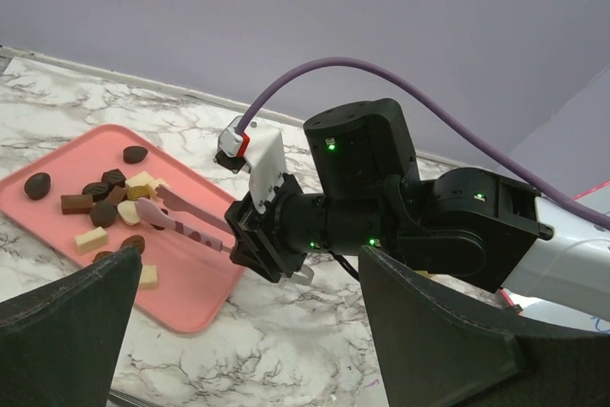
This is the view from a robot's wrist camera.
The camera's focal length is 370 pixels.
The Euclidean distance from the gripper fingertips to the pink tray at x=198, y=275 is 33.5 centimeters.
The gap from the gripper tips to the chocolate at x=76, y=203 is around 37.7 centimeters.
